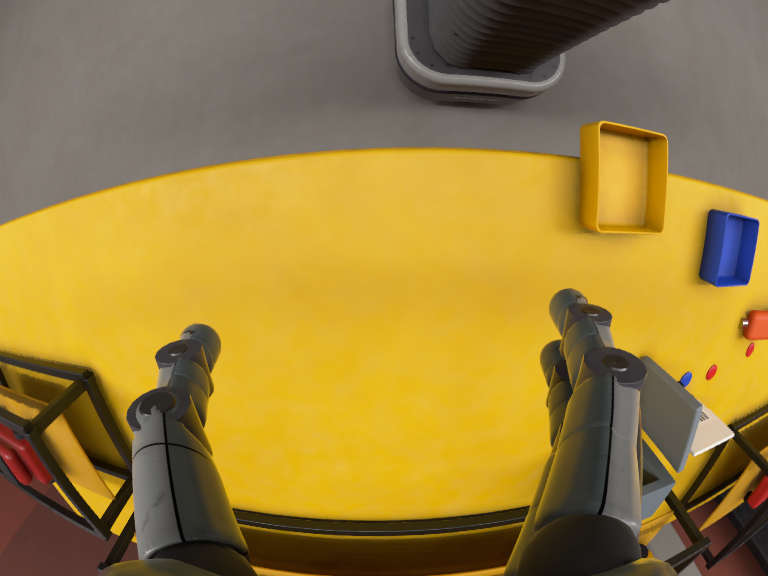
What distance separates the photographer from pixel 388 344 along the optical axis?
1.395ft

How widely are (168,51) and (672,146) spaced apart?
6.768ft

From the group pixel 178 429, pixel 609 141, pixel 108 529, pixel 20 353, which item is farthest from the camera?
pixel 20 353

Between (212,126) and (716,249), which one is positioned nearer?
(716,249)

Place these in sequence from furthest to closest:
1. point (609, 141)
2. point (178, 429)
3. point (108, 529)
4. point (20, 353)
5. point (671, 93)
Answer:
1. point (671, 93)
2. point (20, 353)
3. point (108, 529)
4. point (609, 141)
5. point (178, 429)

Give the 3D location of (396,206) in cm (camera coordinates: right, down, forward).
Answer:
(1.4, -9.1, 36.8)

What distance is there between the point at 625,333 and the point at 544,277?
18.9 centimetres

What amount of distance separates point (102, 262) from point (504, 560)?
1102mm

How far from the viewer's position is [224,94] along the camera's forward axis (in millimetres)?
951

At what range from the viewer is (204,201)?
36.4cm

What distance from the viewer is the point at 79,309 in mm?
415

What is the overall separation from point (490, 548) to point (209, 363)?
33.56 inches

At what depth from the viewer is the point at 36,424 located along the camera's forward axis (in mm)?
296

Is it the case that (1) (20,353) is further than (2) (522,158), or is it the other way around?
(1) (20,353)

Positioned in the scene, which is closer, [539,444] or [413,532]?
[539,444]

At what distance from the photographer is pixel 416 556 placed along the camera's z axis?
0.62m

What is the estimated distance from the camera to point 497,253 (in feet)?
1.26

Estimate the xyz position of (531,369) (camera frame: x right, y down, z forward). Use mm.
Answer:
(210, 116, 440)

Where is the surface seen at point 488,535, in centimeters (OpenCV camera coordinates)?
(23.6, 55.9, 59.5)

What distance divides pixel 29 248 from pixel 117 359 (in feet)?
0.96

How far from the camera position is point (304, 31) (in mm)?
884

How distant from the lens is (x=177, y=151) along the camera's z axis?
1012mm

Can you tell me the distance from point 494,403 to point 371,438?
0.19 meters
